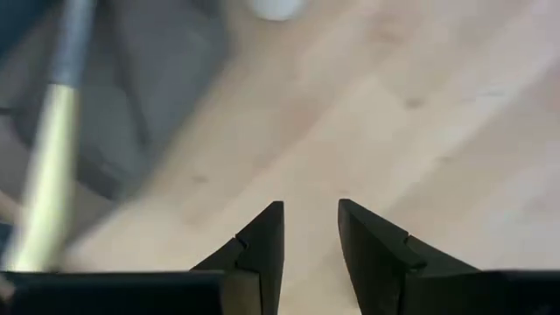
[request] Would taping a card over the right half of the image leave the dark tub located at x=150, y=79 mostly uncovered?
[reply] yes
[request] If something struck the cream handle located at x=39, y=197 on its right as seen in the photo, would the cream handle located at x=39, y=197 move toward the edge or the middle of the frame?
[reply] the edge
[request] Which side of the cream handle located at x=39, y=197 is its near side to the gripper, left or right, as the camera sees it?
[reply] right
